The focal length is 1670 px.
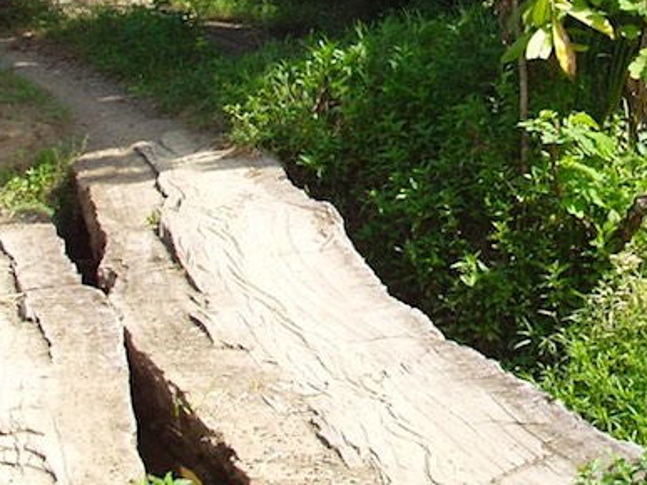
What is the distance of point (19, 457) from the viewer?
17.8 feet

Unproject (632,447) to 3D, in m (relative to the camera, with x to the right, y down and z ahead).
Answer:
(1.04, 0.69, 5.56)

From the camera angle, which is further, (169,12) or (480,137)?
(169,12)

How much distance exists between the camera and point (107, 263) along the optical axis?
749cm

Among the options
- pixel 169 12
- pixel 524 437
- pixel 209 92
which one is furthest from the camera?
pixel 169 12

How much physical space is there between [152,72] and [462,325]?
10.8 feet

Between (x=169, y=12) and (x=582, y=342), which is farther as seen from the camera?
(x=169, y=12)

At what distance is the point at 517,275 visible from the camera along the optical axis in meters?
7.72

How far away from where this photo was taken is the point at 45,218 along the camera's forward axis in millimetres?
8516

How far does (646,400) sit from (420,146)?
2.16 meters

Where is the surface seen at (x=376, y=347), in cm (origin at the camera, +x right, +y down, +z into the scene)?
(21, 40, 646)

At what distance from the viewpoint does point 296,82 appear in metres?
8.91

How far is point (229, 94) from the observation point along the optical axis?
917 centimetres

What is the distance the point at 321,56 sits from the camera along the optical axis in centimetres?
896

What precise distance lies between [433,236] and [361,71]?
3.82 feet

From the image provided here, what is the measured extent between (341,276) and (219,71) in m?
2.71

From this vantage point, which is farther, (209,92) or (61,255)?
(209,92)

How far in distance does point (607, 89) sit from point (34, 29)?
5.18 metres

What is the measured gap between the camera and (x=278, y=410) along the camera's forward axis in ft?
19.5

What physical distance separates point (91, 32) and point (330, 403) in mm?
5722

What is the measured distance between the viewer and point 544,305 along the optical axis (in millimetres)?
7668

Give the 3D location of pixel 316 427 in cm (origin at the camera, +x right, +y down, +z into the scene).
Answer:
(-2, 64, 580)

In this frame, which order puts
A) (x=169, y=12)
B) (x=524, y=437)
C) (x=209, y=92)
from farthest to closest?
1. (x=169, y=12)
2. (x=209, y=92)
3. (x=524, y=437)
